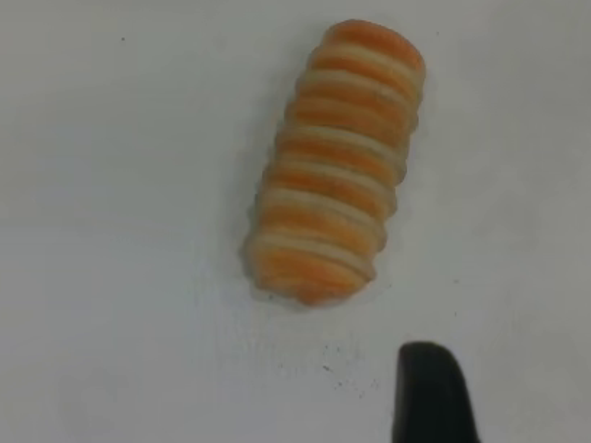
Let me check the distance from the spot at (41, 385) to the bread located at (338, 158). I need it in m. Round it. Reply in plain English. Around 0.17 m.
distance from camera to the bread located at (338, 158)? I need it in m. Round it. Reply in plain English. Approximately 0.41 m.
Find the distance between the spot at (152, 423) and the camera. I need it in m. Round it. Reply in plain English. The camera is 0.39 m from the spot at (152, 423).
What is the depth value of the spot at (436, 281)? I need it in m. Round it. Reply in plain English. 0.44 m or so.
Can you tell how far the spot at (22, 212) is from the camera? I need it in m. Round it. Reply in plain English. About 0.42 m.
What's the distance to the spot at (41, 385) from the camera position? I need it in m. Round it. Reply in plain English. The spot at (41, 385) sits about 0.39 m away.
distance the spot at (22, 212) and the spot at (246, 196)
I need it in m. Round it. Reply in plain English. I get 0.11 m.
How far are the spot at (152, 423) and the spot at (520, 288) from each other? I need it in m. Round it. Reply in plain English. Best guess: 0.19 m.
